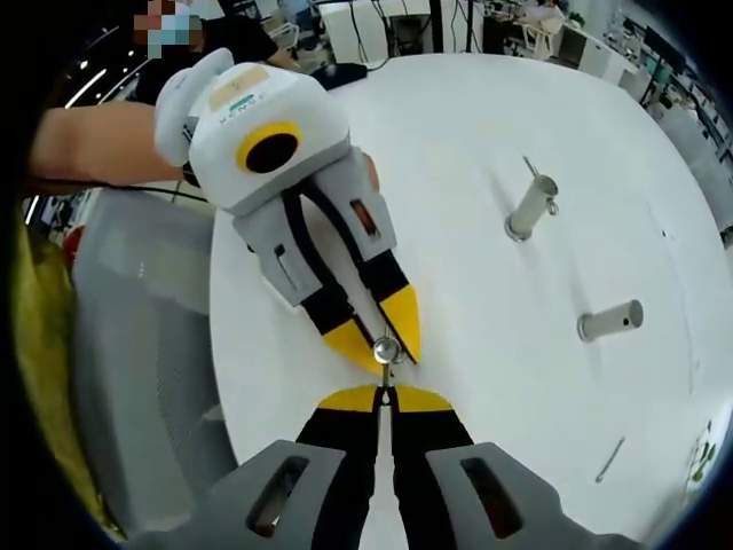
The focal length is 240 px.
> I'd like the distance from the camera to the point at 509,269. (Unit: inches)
Approx. 6.8 inches.
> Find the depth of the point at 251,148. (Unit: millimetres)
Approx. 66 millimetres.
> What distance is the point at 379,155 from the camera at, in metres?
Approx. 0.227 metres.
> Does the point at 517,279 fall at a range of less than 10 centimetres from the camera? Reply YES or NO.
NO.
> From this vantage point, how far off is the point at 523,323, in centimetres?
Approx. 15.8 centimetres.
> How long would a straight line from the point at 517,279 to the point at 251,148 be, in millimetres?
Approx. 189 millimetres.
